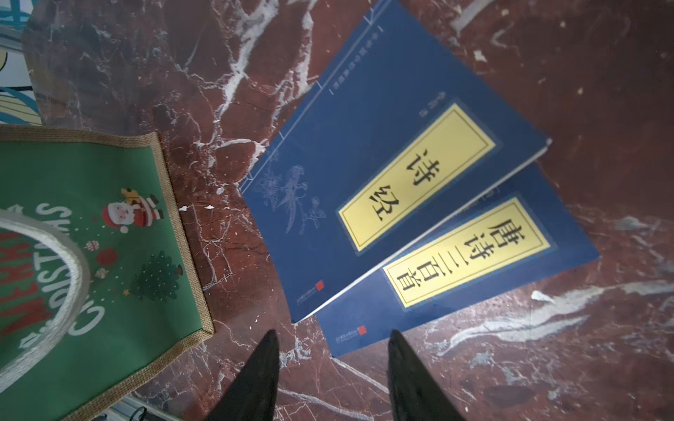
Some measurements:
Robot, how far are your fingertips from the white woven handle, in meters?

0.228 m

